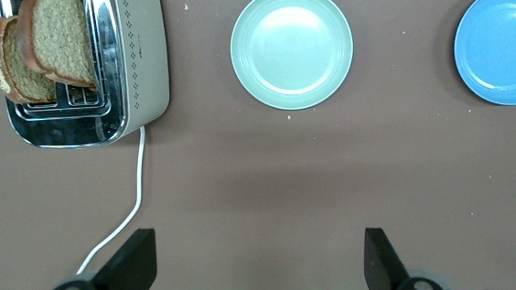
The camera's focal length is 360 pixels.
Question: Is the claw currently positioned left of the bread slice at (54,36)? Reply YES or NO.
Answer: NO.

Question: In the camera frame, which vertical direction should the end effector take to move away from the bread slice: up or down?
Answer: Down.

